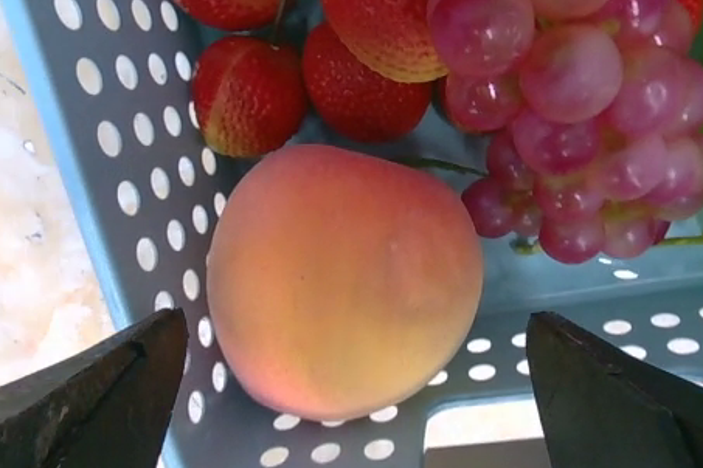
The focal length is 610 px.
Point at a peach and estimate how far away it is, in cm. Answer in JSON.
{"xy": [346, 262], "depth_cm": 14.2}
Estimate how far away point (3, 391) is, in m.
0.091
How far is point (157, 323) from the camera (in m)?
0.133
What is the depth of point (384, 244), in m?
0.143
